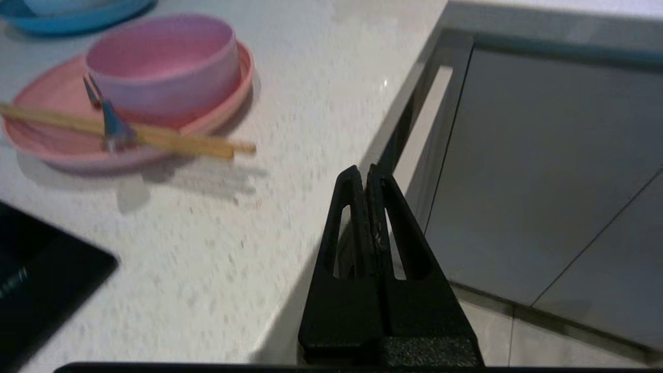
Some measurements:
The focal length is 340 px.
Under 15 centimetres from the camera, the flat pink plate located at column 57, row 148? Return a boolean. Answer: False
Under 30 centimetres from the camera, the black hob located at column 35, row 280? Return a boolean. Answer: True
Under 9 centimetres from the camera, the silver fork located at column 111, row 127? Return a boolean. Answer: False
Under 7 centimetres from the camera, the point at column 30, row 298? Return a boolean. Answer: False
